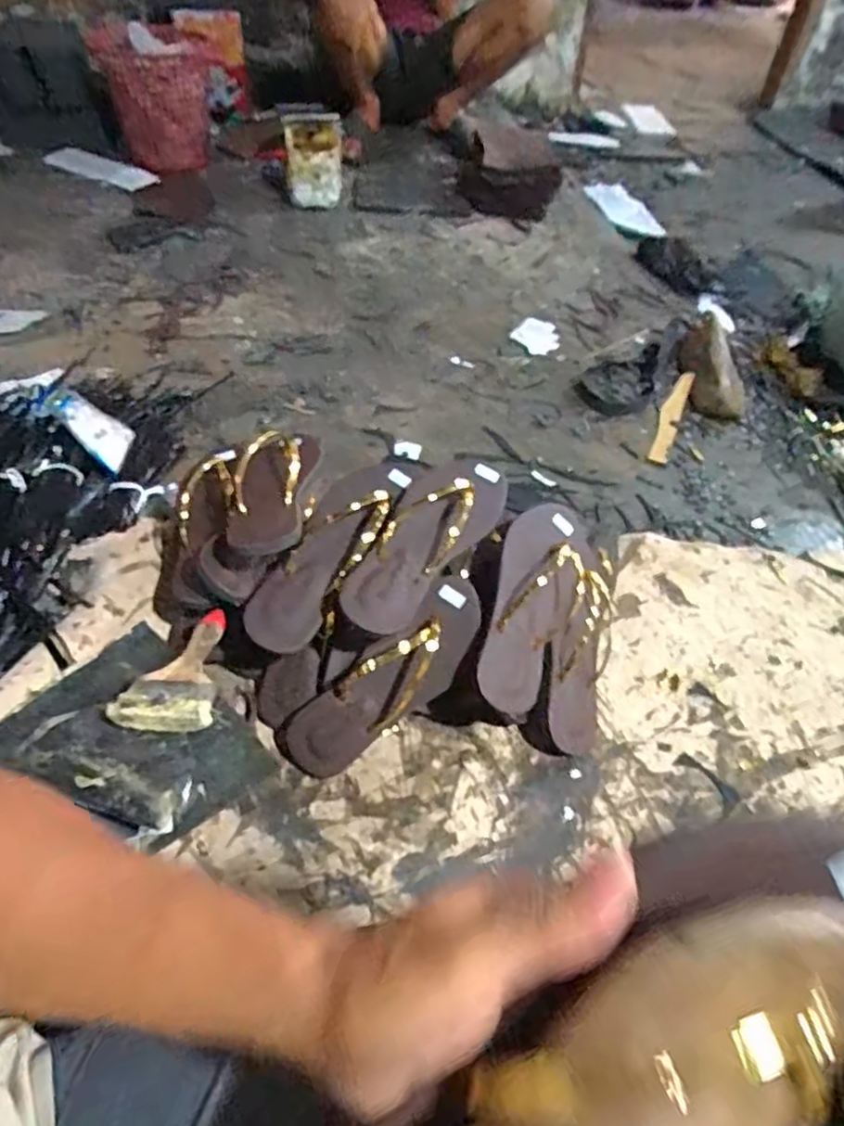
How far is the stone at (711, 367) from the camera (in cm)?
116.7
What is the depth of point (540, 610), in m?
0.662
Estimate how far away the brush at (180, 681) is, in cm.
61.2
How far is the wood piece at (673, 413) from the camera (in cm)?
112.8
